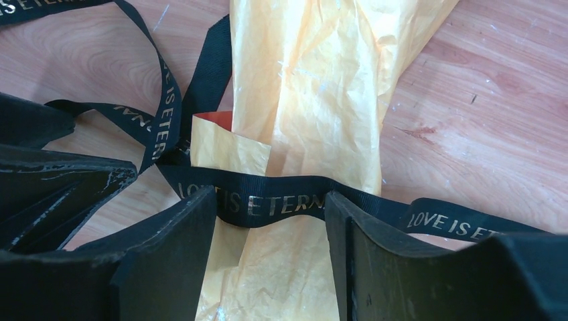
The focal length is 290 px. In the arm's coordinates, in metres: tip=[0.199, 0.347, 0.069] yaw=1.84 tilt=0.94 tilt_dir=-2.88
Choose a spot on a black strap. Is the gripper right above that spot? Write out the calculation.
Black strap: at (259, 200)
Going straight down, the gripper lands at: (269, 193)
Gap right in the image ≈ -0.005 m
Gap up in the image ≈ -0.003 m
Image right, in the arm's axes = (cos(yaw), sin(yaw)) = (cos(1.84), sin(1.84)) = (-0.266, 0.964)
Image up, in the arm's axes = (-sin(yaw), cos(yaw)) = (-0.964, -0.266)
Move = gap right * image right + gap up * image up = -0.005 * (-0.266, 0.964) + (-0.003) * (-0.964, -0.266) = (0.004, -0.004) m
New position = tip + move = (0.199, 0.347) + (0.004, -0.004) = (0.203, 0.343) m
Distance to move = sqrt(0.004^2 + (-0.004)^2) = 0.006 m
Lined up (within 0.02 m)? 0.006 < 0.02, so yes
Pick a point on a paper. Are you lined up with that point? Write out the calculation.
Paper: at (324, 53)
Going straight down, the gripper lands at: (269, 193)
Gap right in the image ≈ 0.027 m
Gap up in the image ≈ 0.068 m
Image right, in the arm's axes = (cos(yaw), sin(yaw)) = (cos(1.84), sin(1.84)) = (-0.266, 0.964)
Image up, in the arm's axes = (-sin(yaw), cos(yaw)) = (-0.964, -0.266)
Move = gap right * image right + gap up * image up = 0.027 * (-0.266, 0.964) + 0.068 * (-0.964, -0.266) = (-0.073, 0.008) m
New position = tip + move = (0.199, 0.347) + (-0.073, 0.008) = (0.126, 0.355) m
Distance to move = sqrt((-0.073)^2 + 0.008^2) = 0.073 m
Lined up (within 0.02 m)? 0.073 >= 0.02, so no
